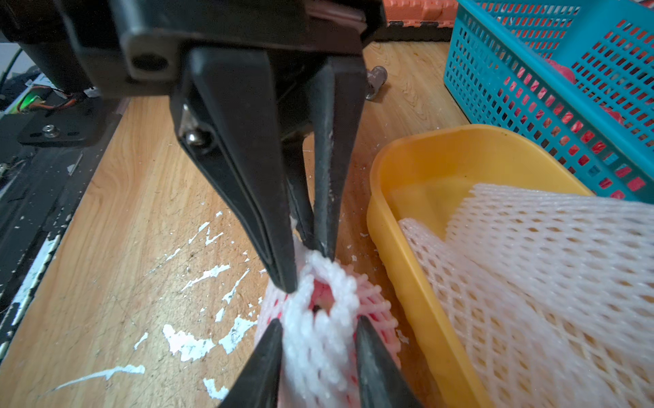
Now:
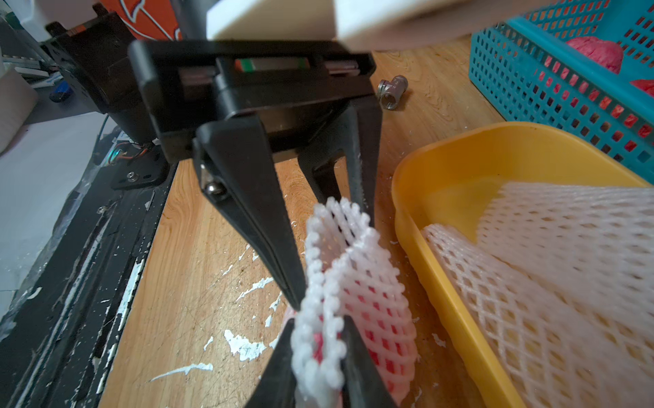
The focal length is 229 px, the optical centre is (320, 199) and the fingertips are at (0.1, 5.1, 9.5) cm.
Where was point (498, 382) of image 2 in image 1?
[468, 380]
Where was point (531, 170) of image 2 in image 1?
[498, 175]
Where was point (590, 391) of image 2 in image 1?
[549, 389]
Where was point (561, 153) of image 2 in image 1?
[525, 161]
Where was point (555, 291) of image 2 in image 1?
[515, 290]
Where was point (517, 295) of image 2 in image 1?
[486, 294]
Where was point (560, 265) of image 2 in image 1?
[524, 265]
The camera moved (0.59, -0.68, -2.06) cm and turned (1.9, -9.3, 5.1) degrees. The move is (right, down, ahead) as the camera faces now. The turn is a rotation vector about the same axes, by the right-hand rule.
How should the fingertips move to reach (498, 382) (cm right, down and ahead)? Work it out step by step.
Same point in image 1: (468, 380)
Lens distortion: small
With the camera's turn undone = (468, 380) rotated by (-1.9, 9.3, -5.1) degrees = (553, 402)
Shift in x = 553 − 498 = 55 px
Pixels from centre = 553 − 320 = 233 px
Depth = (focal length × move right − pixels from centre × move ahead) / shift = (229 × 0.59 − 233 × (-2.06)) / 55 = (135.11 − (-479.98)) / 55 = 615.09 / 55 = 11.2 cm
Right of the camera ≈ 8.7 cm
Down from the camera ≈ 8.4 cm
Offset = (right, down, depth) − fingertips = (8.7, 8.4, 11.2) − (0.1, 5.1, 9.5) = (8.6, 3.3, 1.7) cm
Between the fingers? no
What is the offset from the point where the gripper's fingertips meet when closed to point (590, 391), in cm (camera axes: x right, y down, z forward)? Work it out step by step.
Same point in image 1: (549, 389)
Lens distortion: small
With the camera's turn undone = (549, 389) rotated by (-1.9, 9.3, -5.1) degrees = (671, 419)
Shift in x = 671 − 590 = 81 px
Pixels from centre = 671 − 320 = 351 px
Depth = (focal length × move right − pixels from centre × move ahead) / shift = (229 × 0.59 − 351 × (-2.06)) / 81 = (135.11 − (-723.06)) / 81 = 858.17 / 81 = 10.6 cm
Right of the camera ≈ 12.5 cm
Down from the camera ≈ 8.3 cm
Offset = (right, down, depth) − fingertips = (12.5, 8.3, 10.6) − (0.1, 5.1, 9.5) = (12.4, 3.2, 1.1) cm
Between the fingers? no
